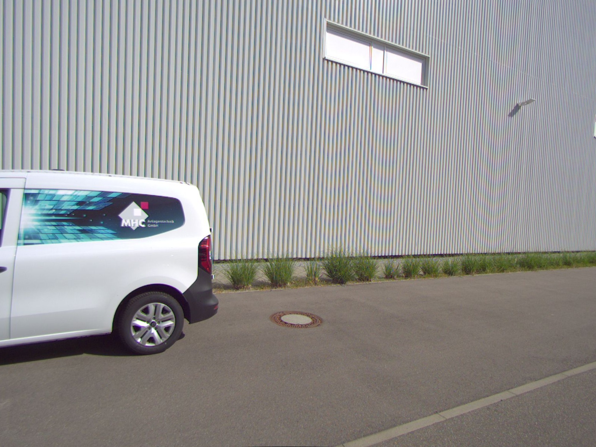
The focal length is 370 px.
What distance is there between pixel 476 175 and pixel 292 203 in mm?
8187

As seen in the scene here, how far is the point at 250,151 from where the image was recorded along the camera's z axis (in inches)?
369

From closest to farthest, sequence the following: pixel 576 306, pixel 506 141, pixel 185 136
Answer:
pixel 576 306
pixel 185 136
pixel 506 141

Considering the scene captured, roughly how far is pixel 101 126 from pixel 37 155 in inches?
51.8

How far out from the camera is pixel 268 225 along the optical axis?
9784 millimetres

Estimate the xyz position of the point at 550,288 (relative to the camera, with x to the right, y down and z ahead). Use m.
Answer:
(5.80, 1.45, 8.56)

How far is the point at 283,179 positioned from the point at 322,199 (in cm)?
135

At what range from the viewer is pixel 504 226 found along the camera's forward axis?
50.2 feet

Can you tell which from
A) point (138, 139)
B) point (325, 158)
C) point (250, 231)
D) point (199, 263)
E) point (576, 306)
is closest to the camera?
point (199, 263)

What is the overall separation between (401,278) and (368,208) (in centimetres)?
343

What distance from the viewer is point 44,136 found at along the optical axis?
713cm

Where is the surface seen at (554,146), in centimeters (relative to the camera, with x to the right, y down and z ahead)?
(1164, -334, 1698)

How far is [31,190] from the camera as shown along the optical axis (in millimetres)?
3301

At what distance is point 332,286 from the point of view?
7399 mm

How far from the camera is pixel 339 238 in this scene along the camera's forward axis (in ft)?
36.0

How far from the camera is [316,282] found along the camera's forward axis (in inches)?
302

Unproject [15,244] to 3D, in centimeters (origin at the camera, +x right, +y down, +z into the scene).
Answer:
(-249, 18, 317)

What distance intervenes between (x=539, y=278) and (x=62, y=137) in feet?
39.0

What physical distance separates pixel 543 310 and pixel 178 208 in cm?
642

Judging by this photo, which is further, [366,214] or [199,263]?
[366,214]

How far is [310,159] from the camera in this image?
33.8ft

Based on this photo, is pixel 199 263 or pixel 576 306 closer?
pixel 199 263

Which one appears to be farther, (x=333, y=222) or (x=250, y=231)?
(x=333, y=222)
